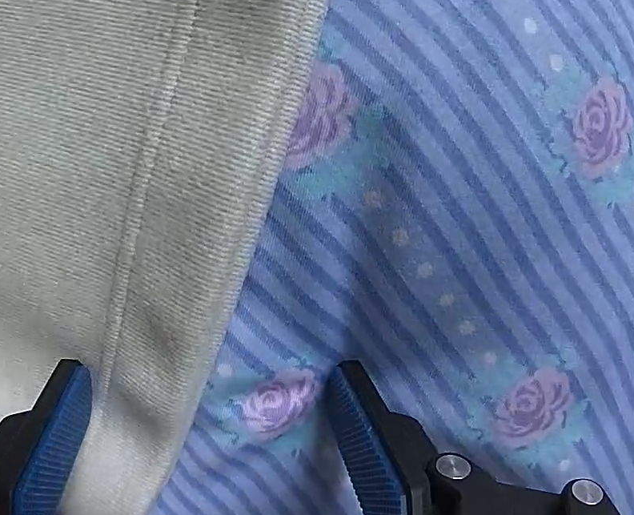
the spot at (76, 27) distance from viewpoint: 0.08 m.
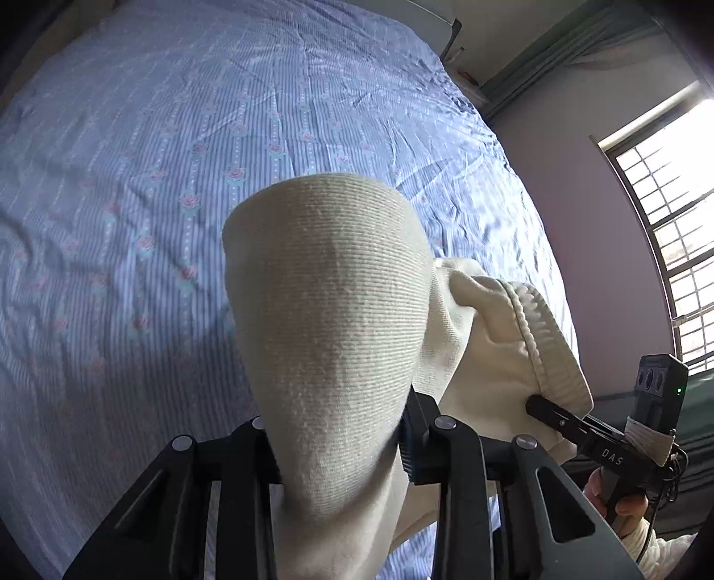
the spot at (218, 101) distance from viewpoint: 0.29 m.
